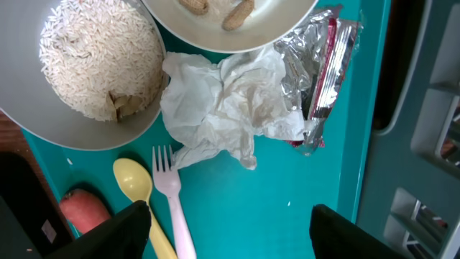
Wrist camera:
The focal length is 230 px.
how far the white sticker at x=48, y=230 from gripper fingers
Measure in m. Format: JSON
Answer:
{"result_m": 0.236}
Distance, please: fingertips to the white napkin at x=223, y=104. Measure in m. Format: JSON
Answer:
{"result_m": 0.101}
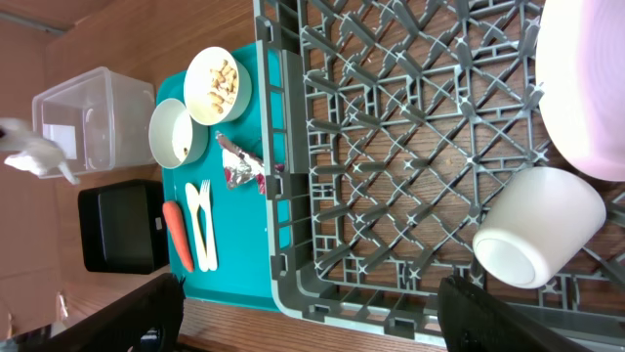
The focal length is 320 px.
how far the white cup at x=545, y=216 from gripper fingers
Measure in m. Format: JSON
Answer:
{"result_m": 0.228}
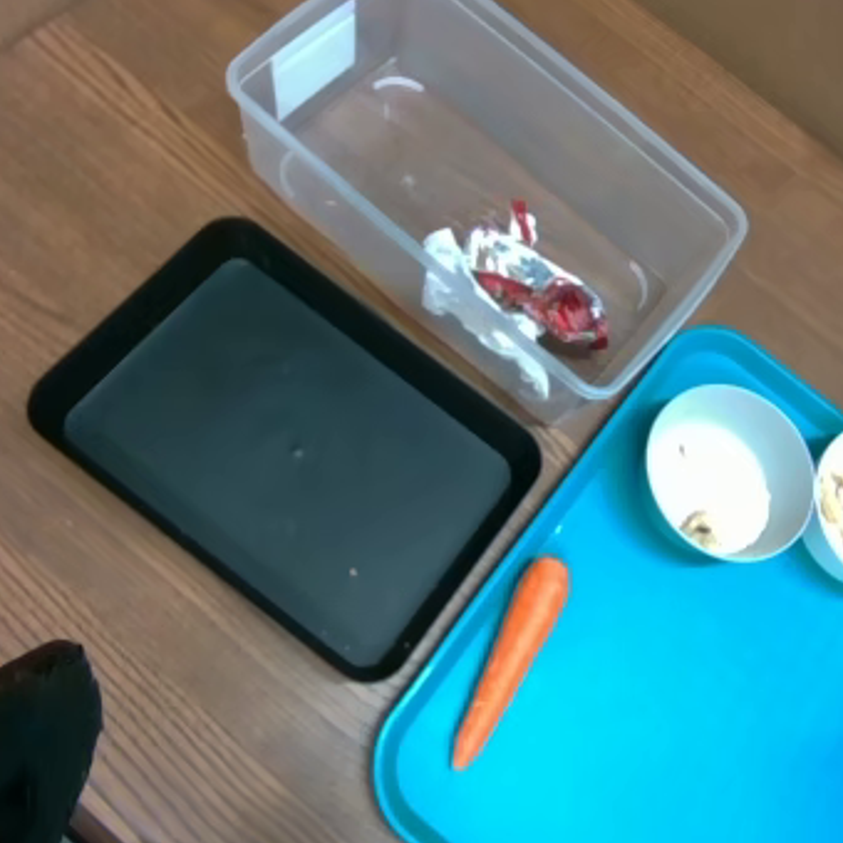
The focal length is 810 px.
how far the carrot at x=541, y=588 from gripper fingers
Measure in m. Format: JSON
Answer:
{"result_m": 0.413}
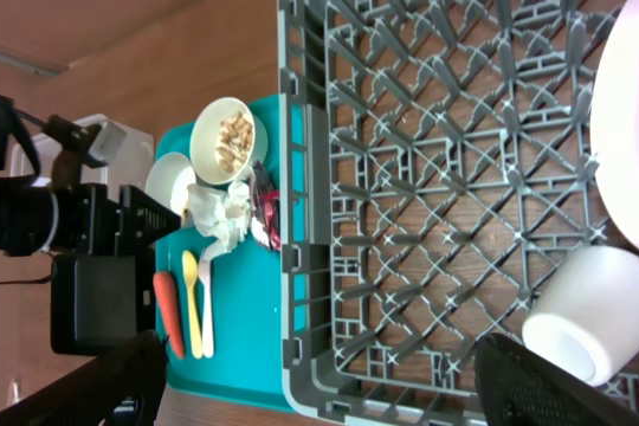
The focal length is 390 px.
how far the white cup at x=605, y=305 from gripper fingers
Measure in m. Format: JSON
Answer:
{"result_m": 0.244}
